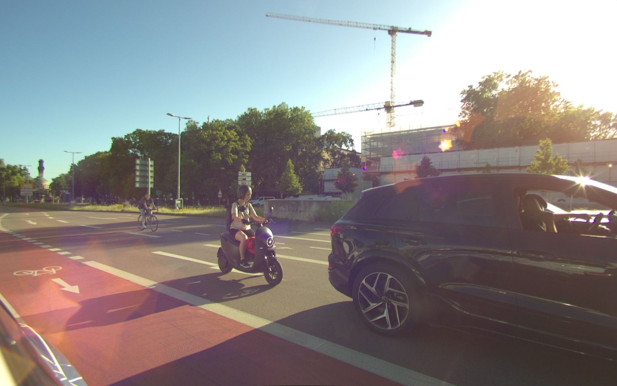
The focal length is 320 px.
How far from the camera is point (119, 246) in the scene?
9921 millimetres

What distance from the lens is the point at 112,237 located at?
482 inches

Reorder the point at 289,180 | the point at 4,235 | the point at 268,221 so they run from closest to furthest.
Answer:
1. the point at 268,221
2. the point at 4,235
3. the point at 289,180

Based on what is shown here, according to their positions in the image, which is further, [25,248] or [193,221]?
[193,221]

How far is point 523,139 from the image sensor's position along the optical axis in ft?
157

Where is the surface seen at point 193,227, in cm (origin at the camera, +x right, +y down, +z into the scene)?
(-547, 171, 1594)

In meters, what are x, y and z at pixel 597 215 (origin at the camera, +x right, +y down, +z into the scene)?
(3.34, 0.25, 3.64)

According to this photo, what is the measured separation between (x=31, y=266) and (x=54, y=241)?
507cm

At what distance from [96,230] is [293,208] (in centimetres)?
948

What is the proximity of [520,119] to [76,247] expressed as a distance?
55.1m

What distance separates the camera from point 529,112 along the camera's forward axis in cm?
4958

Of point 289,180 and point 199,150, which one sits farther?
point 199,150

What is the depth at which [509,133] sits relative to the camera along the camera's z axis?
160 ft

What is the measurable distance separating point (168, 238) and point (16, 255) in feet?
13.7

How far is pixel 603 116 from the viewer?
2040 inches

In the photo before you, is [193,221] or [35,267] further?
[193,221]

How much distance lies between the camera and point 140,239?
37.6ft

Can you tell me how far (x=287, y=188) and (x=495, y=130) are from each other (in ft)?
114

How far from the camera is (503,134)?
163 ft

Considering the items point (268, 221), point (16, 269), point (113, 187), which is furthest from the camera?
point (113, 187)

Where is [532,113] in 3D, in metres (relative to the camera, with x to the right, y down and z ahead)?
(33.17, -11.08, 46.53)

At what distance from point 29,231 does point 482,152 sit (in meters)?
48.6

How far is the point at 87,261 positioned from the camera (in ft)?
25.3
